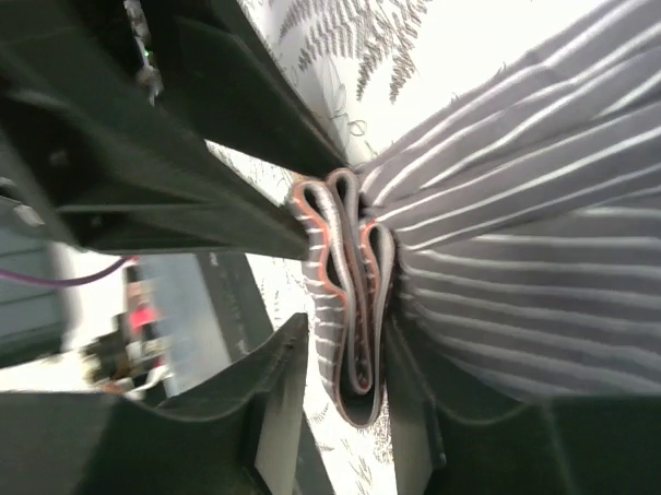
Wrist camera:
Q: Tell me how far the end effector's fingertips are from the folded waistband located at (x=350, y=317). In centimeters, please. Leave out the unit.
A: 0.9
